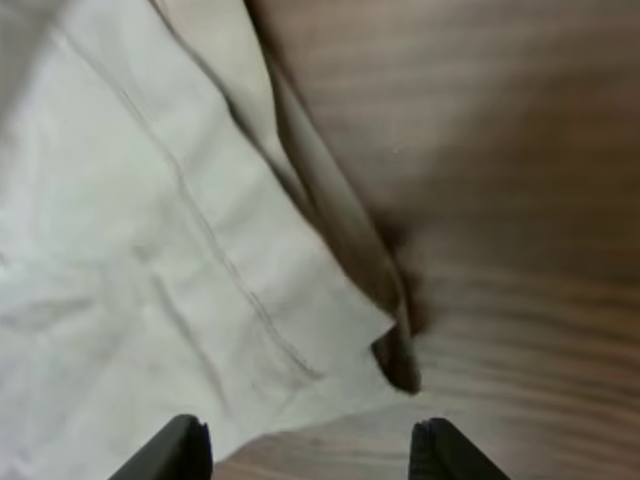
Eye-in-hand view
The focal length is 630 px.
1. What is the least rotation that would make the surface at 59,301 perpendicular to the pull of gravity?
2°.
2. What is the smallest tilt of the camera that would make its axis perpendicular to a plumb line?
64°.
